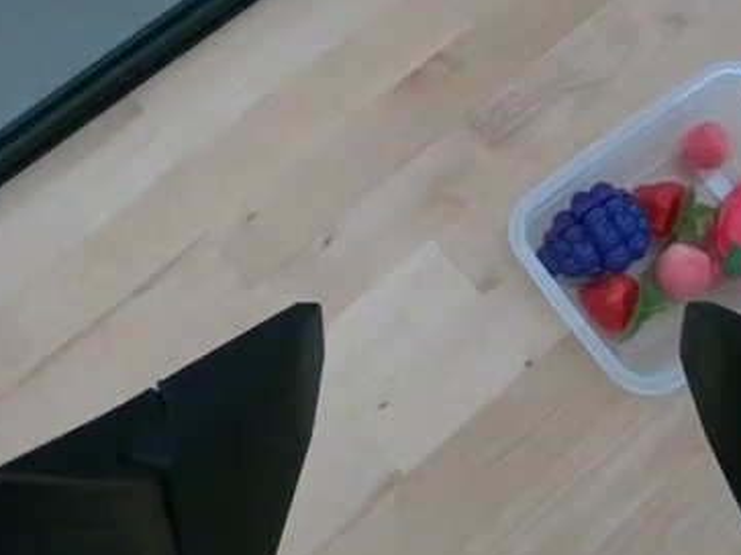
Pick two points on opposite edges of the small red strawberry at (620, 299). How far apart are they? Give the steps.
True span ≈ 3.3 cm
Endpoints: (604, 279), (640, 324)
Apparent span = √((640 - 604)² + (324 - 279)²) = 58 px
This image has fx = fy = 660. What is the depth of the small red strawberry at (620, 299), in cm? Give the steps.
Depth = focal length × true span / apparent span = 660 × 3.3 / 58 = 37.6 cm
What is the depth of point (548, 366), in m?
0.375
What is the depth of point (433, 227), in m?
0.400
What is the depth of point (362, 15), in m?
0.443
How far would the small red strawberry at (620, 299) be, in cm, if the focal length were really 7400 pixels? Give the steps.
Depth = focal length × true span / apparent span = 7400 × 3.3 / 58 = 421.0 cm
